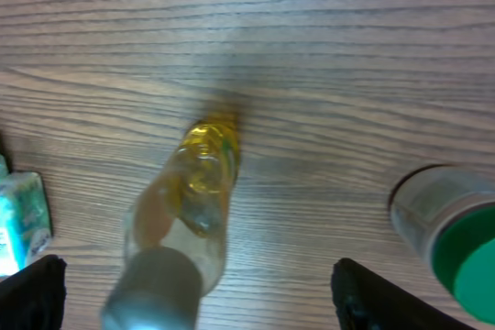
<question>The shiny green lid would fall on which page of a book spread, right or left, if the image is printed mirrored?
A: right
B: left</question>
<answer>B</answer>
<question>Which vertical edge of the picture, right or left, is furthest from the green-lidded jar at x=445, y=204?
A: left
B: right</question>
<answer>A</answer>
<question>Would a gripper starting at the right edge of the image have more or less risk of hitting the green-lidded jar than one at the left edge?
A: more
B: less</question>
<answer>A</answer>
